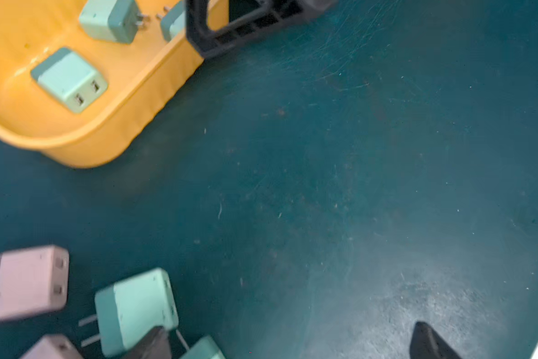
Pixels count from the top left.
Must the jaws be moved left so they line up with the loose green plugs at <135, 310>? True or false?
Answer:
True
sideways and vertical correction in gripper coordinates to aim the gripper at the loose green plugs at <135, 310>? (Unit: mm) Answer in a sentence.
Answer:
The alignment correction needed for the loose green plugs at <135, 310> in the gripper's own frame is 102 mm to the left and 93 mm down.
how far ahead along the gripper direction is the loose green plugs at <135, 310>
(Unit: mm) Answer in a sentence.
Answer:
The approach depth from the fingertips to the loose green plugs at <135, 310> is about 73 mm.
